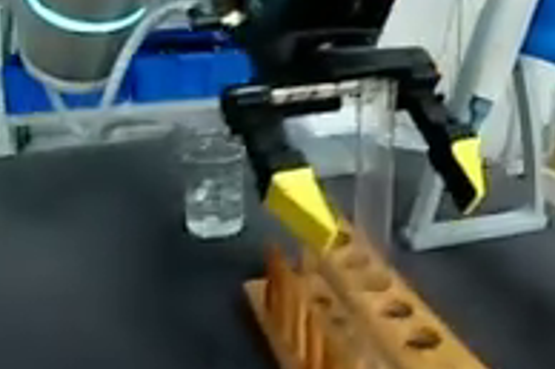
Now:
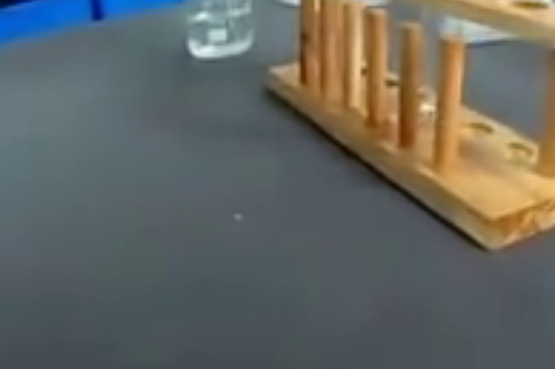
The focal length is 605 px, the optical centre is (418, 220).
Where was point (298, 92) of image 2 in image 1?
[262, 314]
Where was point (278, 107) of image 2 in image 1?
[244, 320]
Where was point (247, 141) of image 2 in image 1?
[215, 367]
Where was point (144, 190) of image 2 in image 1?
out of view
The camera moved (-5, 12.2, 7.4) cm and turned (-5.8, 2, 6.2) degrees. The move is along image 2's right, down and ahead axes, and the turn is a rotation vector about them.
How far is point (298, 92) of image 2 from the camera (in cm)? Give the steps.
Match in image 1: (262, 314)
Lens distortion: too large to triangulate
Depth by eye ≈ 36.4 cm
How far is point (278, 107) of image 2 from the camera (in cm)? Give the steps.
Match in image 1: (244, 320)
Lens distortion: too large to triangulate
Depth by eye ≈ 37.7 cm
